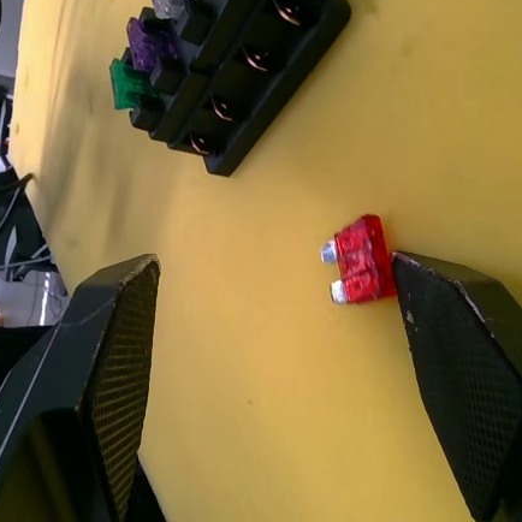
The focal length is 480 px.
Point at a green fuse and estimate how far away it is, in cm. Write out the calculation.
Pixel: (129, 83)
Endpoints: (130, 66), (137, 108)
Span in pixels = √((137 − 130)² + (108 − 66)²) = 43 px
Real span ≈ 1.3 cm
Depth = focal length × real span ÷ span in pixels = 480 × 1.3 ÷ 43 = 14.5 cm
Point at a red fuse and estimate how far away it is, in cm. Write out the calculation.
Pixel: (360, 260)
Endpoints: (348, 225), (368, 302)
Span in pixels = √((368 − 348)² + (302 − 225)²) = 80 px
Real span ≈ 1.8 cm
Depth = focal length × real span ÷ span in pixels = 480 × 1.8 ÷ 80 = 10.8 cm
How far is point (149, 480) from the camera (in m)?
0.198
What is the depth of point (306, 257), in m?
0.129
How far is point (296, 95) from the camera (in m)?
0.137
